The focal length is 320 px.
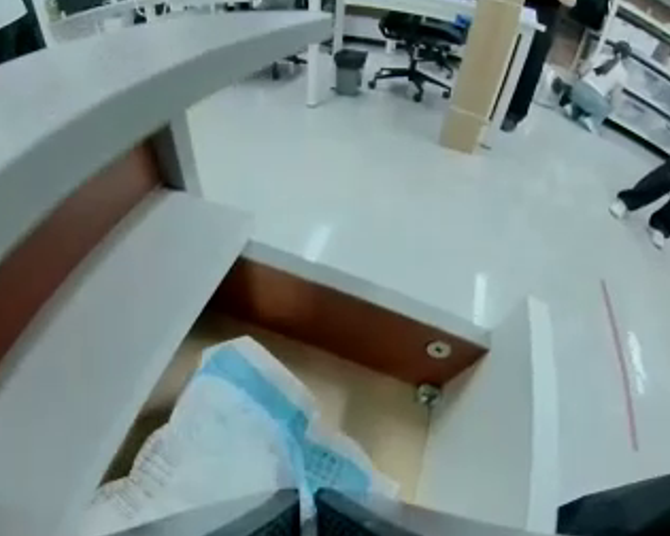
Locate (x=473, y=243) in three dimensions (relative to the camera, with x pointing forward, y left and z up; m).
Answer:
(1.254, -0.550, 0.108)

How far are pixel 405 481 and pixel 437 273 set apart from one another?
1.051m

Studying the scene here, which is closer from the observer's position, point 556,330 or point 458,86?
point 556,330

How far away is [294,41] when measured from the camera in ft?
0.380

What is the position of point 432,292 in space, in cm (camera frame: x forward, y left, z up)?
(106.0, -32.9, -7.6)

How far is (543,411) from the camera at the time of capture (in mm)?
84

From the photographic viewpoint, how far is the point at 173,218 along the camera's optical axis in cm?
12.0

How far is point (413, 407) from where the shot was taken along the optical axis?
0.149 metres

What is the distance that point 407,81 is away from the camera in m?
2.684

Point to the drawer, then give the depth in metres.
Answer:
[375, 347], 0.147 metres

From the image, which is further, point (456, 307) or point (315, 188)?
point (315, 188)

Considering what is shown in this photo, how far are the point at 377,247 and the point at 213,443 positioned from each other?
43.61 inches

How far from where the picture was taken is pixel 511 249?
1.260 metres

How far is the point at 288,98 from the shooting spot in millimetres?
2181

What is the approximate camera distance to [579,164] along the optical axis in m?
2.056

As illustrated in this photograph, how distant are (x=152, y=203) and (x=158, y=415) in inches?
3.79

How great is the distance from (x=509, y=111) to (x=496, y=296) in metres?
1.751

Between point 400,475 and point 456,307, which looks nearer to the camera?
point 400,475
